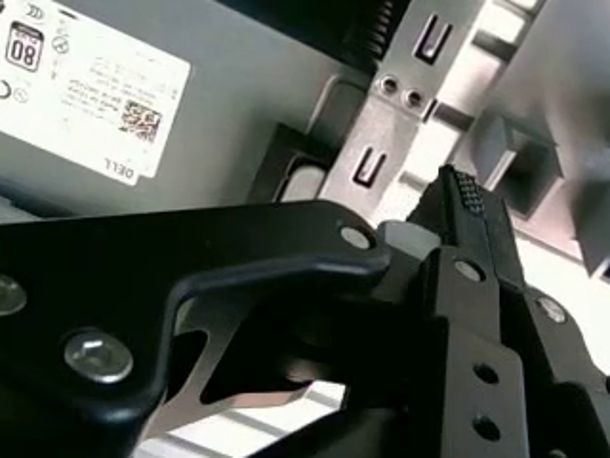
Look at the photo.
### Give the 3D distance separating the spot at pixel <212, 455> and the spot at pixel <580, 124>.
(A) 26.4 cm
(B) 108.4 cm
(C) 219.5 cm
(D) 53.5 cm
(A)

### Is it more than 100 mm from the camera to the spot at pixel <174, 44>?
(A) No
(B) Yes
(B)

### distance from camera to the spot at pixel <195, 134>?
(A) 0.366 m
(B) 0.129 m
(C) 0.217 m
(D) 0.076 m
(C)

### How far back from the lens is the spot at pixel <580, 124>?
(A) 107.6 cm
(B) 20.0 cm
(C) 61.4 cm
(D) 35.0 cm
(D)

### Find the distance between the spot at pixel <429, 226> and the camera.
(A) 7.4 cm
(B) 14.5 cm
(B)

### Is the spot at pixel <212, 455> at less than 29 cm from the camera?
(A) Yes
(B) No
(B)

